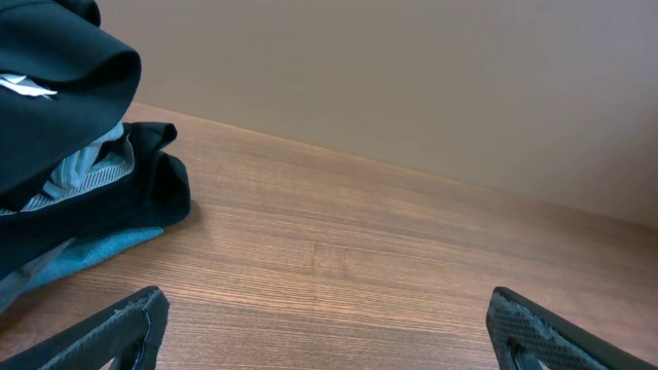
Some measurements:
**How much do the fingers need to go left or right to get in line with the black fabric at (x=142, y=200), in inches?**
left: 6.6 inches

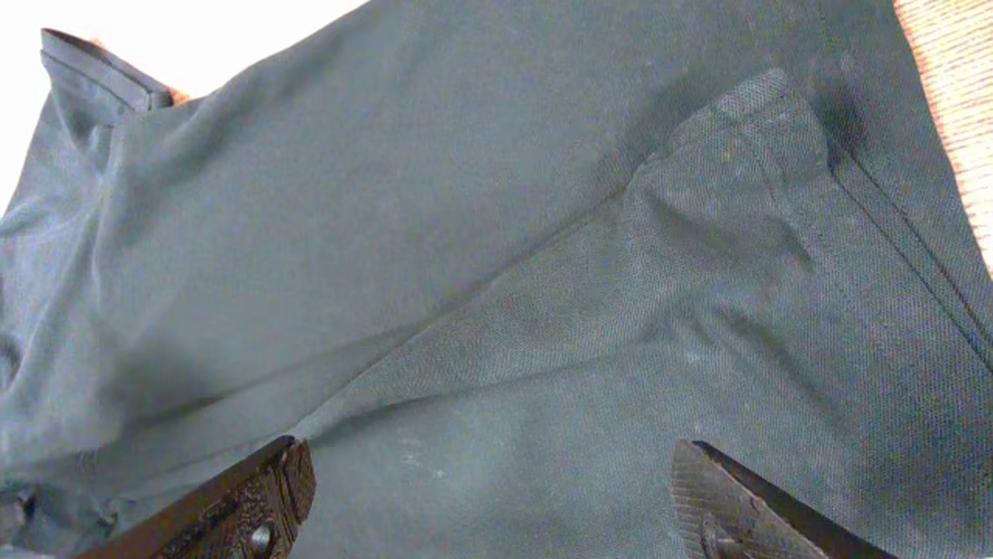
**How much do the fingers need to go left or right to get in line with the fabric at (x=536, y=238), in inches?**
right: 0.7 inches

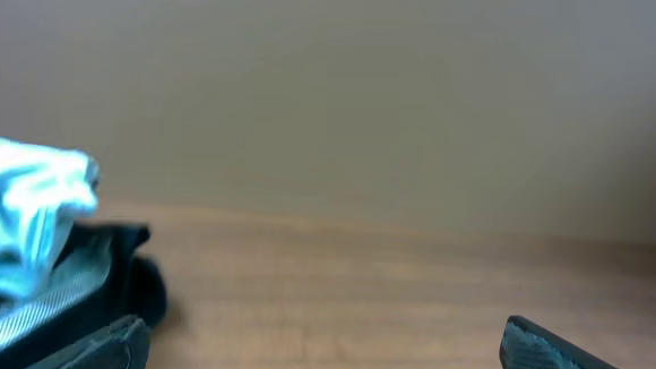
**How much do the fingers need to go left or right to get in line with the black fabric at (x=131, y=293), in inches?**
left: 6.7 inches

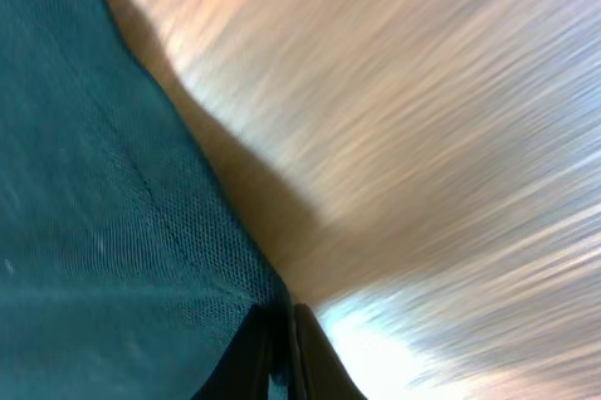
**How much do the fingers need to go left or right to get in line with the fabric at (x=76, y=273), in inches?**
left: 2.3 inches

